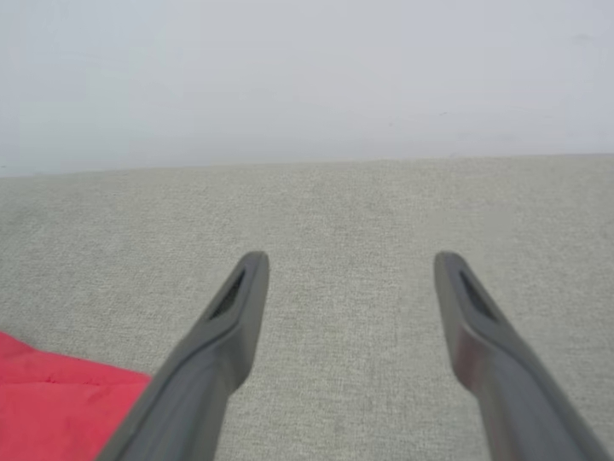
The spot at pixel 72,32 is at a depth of 0.59 metres.
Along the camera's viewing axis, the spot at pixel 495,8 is 0.47 metres out.
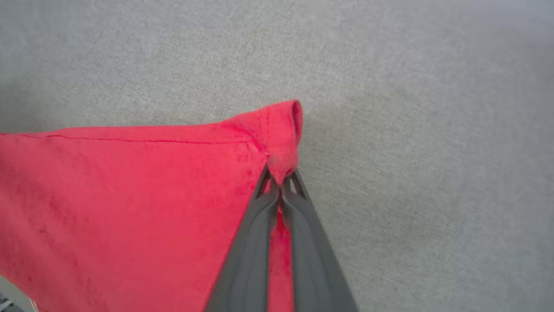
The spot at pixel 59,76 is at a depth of 0.21 metres.
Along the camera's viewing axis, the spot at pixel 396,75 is 0.19 metres out.
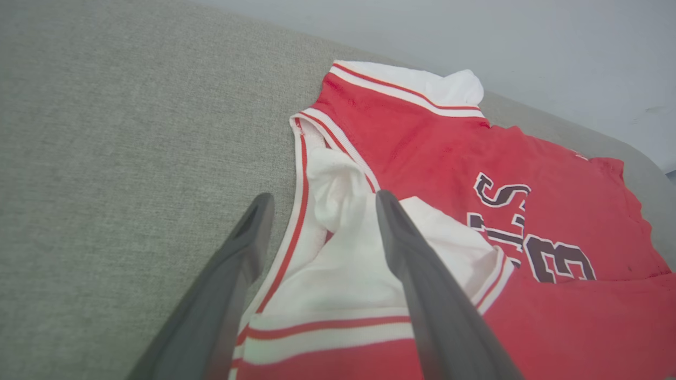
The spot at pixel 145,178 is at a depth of 0.14 metres.
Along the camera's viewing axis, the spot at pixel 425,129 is 0.23 metres out.
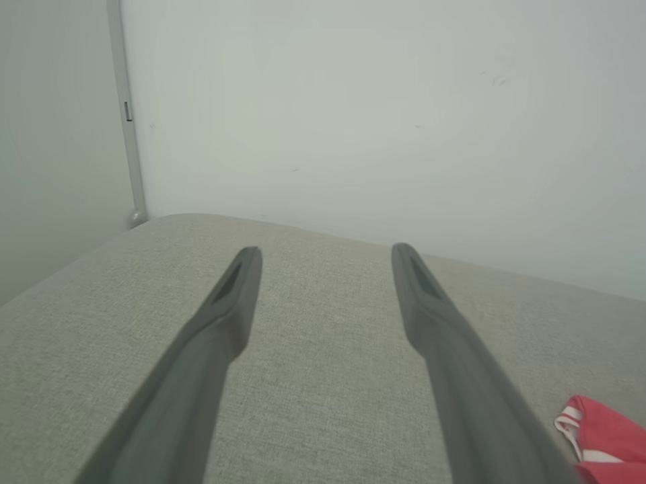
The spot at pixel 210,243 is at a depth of 0.44 metres.
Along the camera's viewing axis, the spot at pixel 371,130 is 0.58 metres out.
